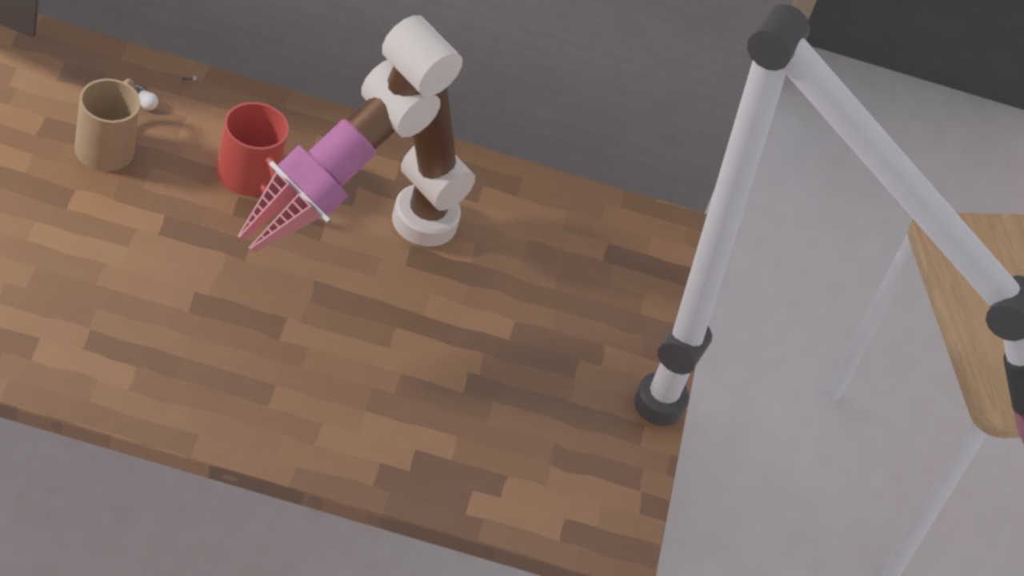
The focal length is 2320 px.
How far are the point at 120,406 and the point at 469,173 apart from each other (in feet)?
1.849

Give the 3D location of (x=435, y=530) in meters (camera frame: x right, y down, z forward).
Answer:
(-0.095, 0.300, 2.875)

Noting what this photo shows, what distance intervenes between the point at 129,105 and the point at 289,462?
0.575 metres

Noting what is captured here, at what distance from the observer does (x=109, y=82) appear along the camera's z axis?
3.112 m

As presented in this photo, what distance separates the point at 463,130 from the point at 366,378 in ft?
2.560

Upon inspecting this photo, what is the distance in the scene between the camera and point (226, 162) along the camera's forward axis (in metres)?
3.133

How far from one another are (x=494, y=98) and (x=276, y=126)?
1.808ft

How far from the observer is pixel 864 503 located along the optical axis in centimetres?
394.8

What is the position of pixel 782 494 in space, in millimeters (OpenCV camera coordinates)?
(457, 350, 3923)

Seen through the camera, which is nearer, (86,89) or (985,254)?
(985,254)

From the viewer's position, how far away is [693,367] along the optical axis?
9.693 feet

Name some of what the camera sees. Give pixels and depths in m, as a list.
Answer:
- mug (251,147): 3.090 m

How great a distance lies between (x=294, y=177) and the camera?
2.900 meters

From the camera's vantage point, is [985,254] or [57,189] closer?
[985,254]

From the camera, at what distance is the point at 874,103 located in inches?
181.31

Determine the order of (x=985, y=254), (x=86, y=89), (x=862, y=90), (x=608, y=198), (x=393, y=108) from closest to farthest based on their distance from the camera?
(x=985, y=254) < (x=393, y=108) < (x=86, y=89) < (x=608, y=198) < (x=862, y=90)

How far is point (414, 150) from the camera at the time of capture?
3.102 meters

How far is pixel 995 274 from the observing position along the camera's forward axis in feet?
8.659
